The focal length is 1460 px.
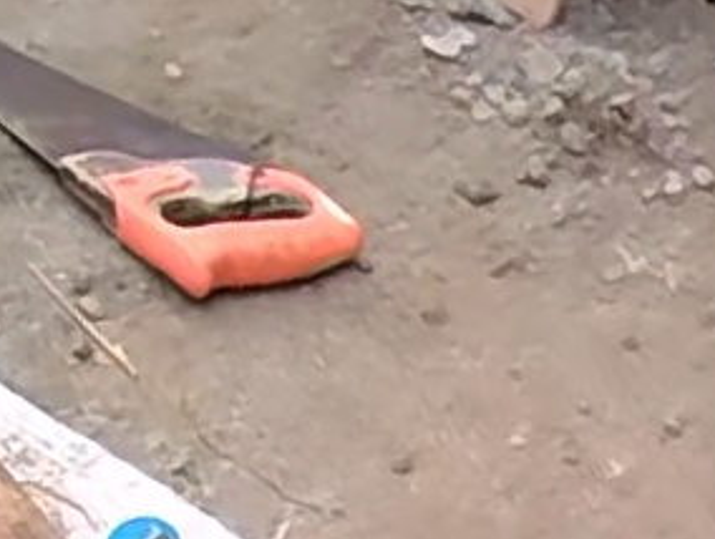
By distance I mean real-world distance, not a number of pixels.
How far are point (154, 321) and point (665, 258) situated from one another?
302mm

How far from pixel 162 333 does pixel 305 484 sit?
137mm

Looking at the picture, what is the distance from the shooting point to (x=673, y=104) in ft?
3.276

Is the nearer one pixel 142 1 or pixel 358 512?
pixel 358 512

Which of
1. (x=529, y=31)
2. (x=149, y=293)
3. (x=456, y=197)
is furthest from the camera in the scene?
(x=529, y=31)

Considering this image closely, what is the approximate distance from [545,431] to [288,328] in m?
0.149

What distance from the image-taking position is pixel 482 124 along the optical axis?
38.09 inches

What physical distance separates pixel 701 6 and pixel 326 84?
0.977ft

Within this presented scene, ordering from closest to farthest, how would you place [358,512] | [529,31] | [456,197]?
[358,512] < [456,197] < [529,31]

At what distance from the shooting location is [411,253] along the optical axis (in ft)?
2.775

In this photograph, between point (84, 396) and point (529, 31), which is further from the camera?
point (529, 31)

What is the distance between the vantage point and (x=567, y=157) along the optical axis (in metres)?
0.940

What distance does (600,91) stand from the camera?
1.001 m

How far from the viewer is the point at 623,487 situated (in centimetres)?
70.5

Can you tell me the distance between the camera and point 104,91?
972mm

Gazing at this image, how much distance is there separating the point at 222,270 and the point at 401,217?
13.4 centimetres

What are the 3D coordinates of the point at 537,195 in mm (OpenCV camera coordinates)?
(110, -45, 904)

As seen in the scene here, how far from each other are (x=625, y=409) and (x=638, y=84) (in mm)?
332

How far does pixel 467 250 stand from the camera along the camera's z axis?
85.3cm

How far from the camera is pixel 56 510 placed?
633 mm

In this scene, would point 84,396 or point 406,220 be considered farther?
point 406,220

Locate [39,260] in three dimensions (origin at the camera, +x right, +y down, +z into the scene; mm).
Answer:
(-181, -5, 818)

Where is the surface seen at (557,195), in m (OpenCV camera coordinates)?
(0.123, -0.046, 0.909)
